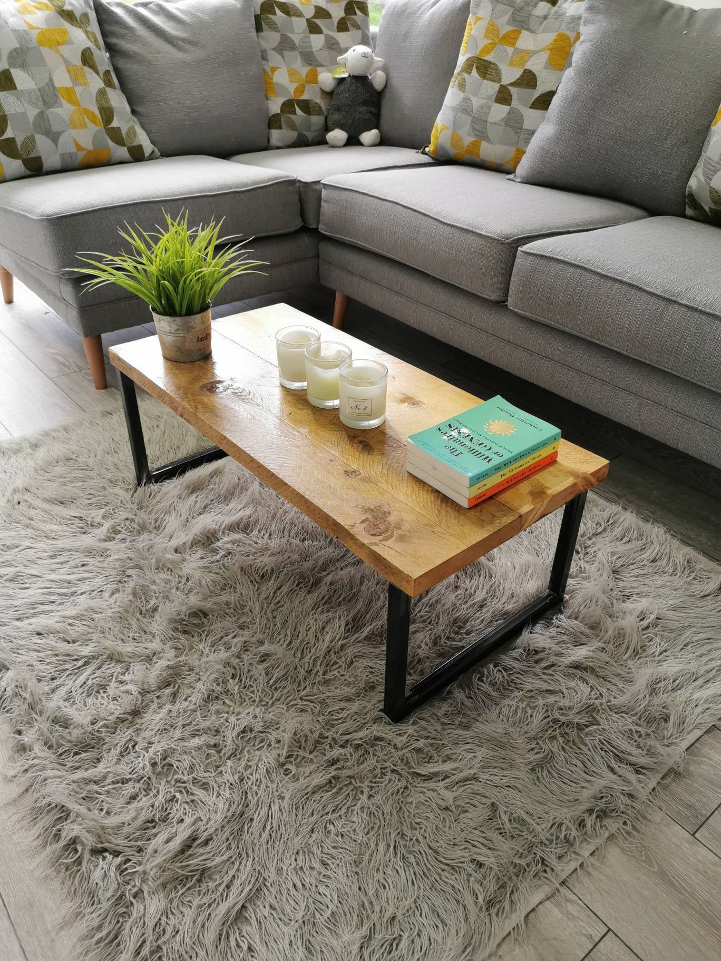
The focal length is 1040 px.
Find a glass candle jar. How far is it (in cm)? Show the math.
Position in the image: (362, 393)
Endpoints: (361, 430), (363, 360)
Apparent size = sqrt((363 - 361)^2 + (430 - 360)^2) = 70 px
Physical size ≈ 11.0 cm
Distance from the camera = focal length * physical size / apparent size = 1040 * 11.0 / 70 = 163.4 cm
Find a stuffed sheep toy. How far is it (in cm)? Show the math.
Position in the image: (354, 98)
Endpoints: (343, 145), (360, 46)
Apparent size = sqrt((360 - 343)^2 + (145 - 46)^2) = 100 px
Physical size ≈ 28.4 cm
Distance from the camera = focal length * physical size / apparent size = 1040 * 28.4 / 100 = 295.4 cm
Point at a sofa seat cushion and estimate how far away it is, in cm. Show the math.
Position in the image: (456, 219)
Endpoints: (320, 213), (646, 216)
Apparent size = sqrt((646 - 320)^2 + (216 - 213)^2) = 326 px
Physical size ≈ 72.3 cm
Distance from the camera = focal length * physical size / apparent size = 1040 * 72.3 / 326 = 230.7 cm
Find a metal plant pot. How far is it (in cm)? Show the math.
Position in the image: (184, 336)
Endpoints: (158, 333), (210, 338)
Apparent size = sqrt((210 - 158)^2 + (338 - 333)^2) = 52 px
Physical size ≈ 9.2 cm
Distance from the camera = focal length * physical size / apparent size = 1040 * 9.2 / 52 = 184.0 cm
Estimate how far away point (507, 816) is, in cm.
149.0
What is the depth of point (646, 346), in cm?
192.2
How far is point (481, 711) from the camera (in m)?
1.620
